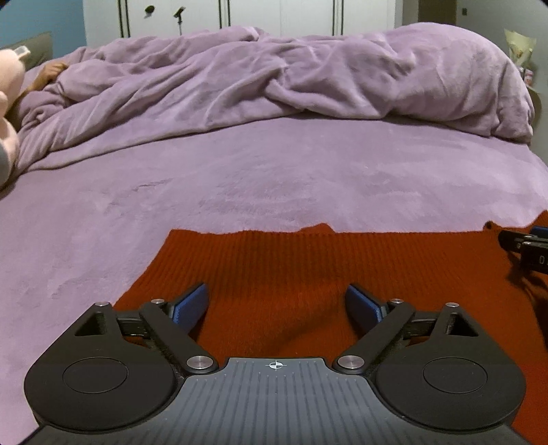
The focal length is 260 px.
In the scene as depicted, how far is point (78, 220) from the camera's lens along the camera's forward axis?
25.6 cm

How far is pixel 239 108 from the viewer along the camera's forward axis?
0.399m

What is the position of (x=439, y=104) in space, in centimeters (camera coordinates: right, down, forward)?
(31.4, -23.3, 37.1)

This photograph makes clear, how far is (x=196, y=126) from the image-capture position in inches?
15.20

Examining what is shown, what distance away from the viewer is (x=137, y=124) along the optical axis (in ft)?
1.293

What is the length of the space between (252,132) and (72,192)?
299 mm

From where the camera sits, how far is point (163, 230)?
0.241 metres

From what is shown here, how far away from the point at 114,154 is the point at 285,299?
0.382m

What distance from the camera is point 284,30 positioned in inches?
56.18

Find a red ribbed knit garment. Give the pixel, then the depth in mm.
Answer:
(308, 267), 177 mm

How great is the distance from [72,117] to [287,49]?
0.463 meters

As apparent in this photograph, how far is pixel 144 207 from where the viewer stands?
267mm

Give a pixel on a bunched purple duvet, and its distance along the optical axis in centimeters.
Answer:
[274,75], 39.9 centimeters

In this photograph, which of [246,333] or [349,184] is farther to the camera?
[349,184]

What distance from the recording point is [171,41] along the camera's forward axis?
0.480 meters

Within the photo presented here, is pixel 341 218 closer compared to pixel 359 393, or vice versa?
pixel 359 393

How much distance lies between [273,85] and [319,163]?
19.6 centimetres

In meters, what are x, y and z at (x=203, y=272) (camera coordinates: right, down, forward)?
(-0.047, 0.031, 0.171)
